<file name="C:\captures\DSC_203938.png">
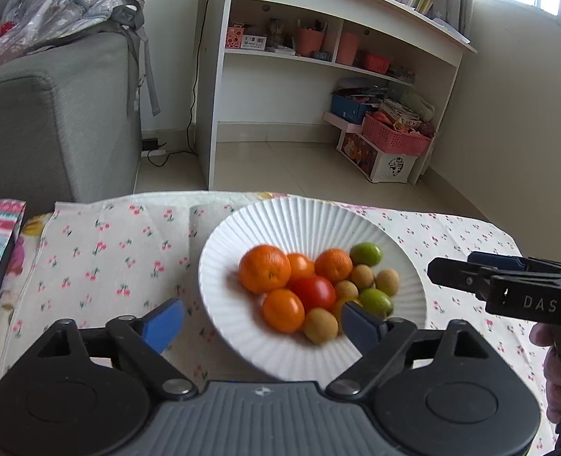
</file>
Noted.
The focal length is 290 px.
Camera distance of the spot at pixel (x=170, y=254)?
about 0.277 meters
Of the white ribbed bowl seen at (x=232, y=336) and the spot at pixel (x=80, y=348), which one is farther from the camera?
the white ribbed bowl seen at (x=232, y=336)
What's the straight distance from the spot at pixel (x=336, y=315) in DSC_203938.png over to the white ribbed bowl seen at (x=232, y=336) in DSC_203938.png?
about 0.088 meters
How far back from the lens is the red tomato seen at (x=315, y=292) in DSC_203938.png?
about 0.230 meters
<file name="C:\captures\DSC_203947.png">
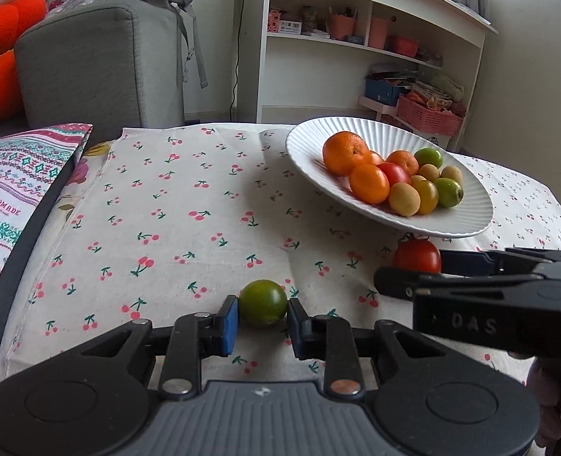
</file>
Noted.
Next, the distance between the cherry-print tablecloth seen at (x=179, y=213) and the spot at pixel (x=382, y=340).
about 0.187 meters
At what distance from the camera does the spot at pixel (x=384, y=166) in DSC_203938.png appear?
about 1.164 meters
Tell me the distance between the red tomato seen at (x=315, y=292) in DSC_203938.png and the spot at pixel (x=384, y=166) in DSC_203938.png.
about 1.073 meters
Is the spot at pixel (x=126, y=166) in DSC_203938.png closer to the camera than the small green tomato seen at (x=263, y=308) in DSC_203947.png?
no
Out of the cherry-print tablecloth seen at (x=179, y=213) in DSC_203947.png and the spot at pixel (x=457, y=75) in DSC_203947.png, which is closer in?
the cherry-print tablecloth seen at (x=179, y=213) in DSC_203947.png
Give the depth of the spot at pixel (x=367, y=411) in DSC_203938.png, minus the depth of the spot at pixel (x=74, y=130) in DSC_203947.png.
-0.208 meters
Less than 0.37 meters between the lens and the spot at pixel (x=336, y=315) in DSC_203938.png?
yes
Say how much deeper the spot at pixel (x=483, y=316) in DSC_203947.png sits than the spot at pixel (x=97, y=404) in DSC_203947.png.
about 0.040 meters
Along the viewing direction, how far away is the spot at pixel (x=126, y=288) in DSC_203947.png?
about 0.162 meters
